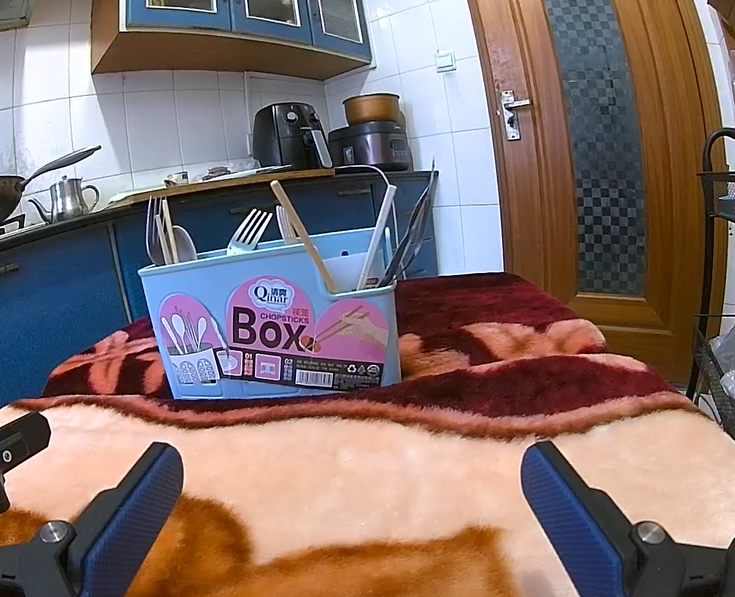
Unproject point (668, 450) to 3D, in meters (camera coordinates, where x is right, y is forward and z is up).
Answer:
(0.158, 0.161, -0.075)

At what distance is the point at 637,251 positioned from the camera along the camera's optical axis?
3.831 ft

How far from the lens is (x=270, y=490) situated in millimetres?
184

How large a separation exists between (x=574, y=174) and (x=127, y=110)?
4.938ft

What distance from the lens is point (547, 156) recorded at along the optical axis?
1.241 meters

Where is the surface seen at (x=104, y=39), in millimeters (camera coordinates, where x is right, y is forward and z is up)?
(-766, 862, 797)

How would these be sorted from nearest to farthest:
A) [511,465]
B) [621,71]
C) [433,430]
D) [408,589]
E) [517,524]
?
1. [408,589]
2. [517,524]
3. [511,465]
4. [433,430]
5. [621,71]

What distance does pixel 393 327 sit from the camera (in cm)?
28.5

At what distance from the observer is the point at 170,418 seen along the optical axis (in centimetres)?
26.1

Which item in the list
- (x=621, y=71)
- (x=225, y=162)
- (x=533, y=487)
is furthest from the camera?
(x=225, y=162)

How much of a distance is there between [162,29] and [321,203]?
72.3 centimetres

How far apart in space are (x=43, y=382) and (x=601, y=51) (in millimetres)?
1766

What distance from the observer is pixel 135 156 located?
1152 mm

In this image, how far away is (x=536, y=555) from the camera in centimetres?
12.4

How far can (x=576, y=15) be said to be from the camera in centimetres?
102.5

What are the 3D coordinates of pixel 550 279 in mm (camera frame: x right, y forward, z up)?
(644, 1354, 75)

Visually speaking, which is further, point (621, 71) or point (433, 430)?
point (621, 71)

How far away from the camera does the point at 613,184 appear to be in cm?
115.7

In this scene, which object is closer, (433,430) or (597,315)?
(433,430)

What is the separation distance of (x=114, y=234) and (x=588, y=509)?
85.2 centimetres

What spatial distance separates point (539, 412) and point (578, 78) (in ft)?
4.408

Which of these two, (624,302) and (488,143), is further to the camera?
(488,143)

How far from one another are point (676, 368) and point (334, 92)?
6.039 feet
